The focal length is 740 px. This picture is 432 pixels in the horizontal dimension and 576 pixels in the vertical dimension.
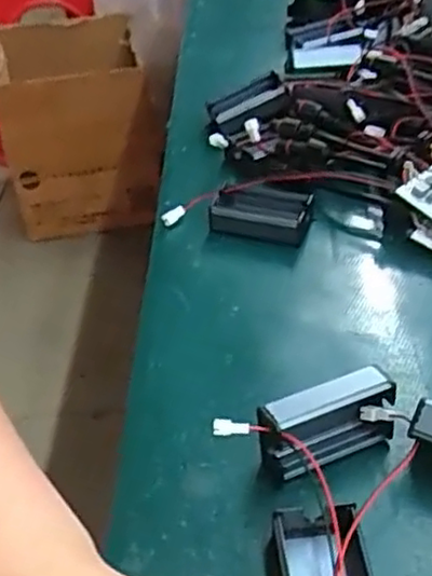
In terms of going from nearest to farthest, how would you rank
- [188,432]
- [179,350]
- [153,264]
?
[188,432] → [179,350] → [153,264]

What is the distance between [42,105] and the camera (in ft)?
4.503

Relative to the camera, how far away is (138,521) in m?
0.268

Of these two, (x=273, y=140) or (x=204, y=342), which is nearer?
(x=204, y=342)

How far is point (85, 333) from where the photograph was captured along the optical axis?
5.413 feet

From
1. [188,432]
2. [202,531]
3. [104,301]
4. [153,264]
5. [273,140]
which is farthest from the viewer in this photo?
[104,301]

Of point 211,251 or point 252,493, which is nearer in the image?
point 252,493

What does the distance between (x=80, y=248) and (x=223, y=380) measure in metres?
1.336

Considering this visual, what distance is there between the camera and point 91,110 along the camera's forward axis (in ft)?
4.644

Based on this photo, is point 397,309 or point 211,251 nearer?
point 397,309

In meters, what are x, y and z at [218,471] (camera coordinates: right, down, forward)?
(0.001, 0.073, 0.286)

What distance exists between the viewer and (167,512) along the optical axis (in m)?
0.271

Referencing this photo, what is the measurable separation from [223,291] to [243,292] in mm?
11

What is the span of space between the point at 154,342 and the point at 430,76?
0.815 feet

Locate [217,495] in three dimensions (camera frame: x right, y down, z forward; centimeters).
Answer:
(0.1, 8.0, 27.8)

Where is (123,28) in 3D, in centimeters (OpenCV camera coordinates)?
(-19.6, -54.7, 163.4)

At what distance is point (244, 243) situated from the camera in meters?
0.410

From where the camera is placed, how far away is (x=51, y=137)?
1.421 m

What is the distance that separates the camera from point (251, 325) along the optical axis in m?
0.350

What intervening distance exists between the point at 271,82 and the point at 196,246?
150mm

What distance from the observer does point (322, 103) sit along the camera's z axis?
0.468 metres

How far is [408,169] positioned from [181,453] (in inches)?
8.35

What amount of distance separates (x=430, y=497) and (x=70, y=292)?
144.5cm
